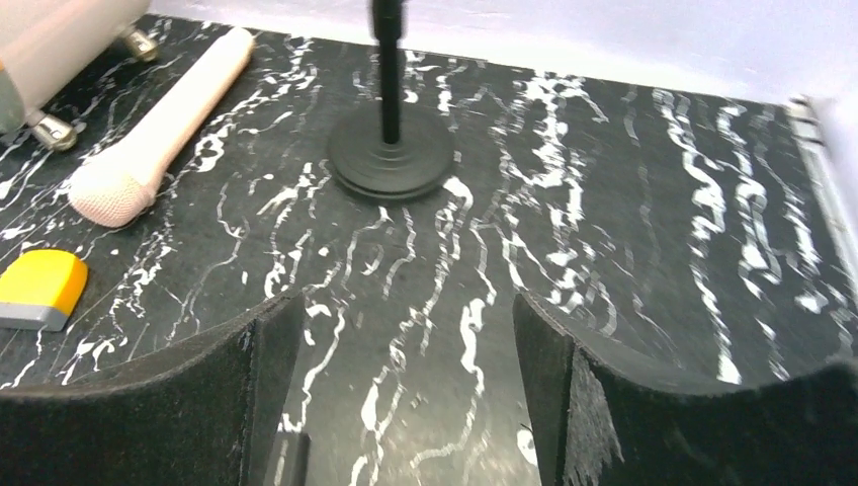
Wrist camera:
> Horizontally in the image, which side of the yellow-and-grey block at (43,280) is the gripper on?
Right
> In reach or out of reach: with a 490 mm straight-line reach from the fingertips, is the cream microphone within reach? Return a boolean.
True
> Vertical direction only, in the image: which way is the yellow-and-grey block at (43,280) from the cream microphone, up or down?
Down
